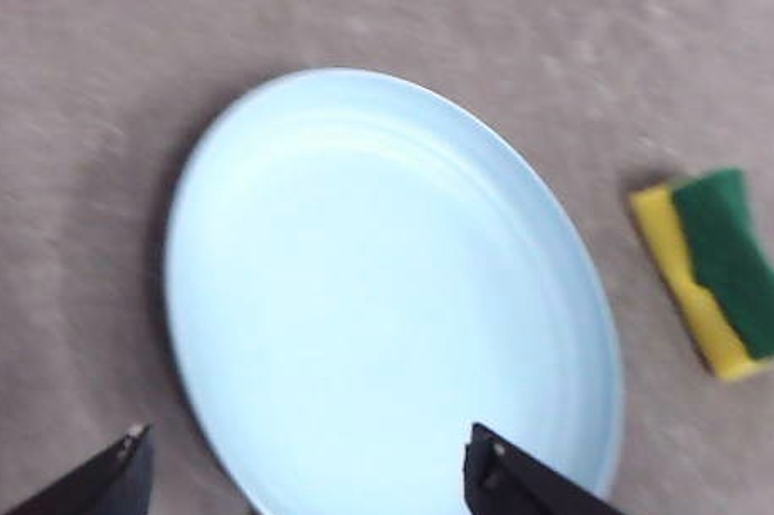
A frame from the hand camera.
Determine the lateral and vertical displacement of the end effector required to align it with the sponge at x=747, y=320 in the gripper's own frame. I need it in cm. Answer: 21.2 right, 7.0 down
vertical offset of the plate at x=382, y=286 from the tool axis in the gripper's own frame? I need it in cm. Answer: 3.3 down
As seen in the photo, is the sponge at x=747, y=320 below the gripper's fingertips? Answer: no
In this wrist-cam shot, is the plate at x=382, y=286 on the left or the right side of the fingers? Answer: right
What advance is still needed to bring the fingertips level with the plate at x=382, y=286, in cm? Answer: 17.9
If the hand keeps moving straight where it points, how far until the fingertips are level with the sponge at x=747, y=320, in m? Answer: 0.231
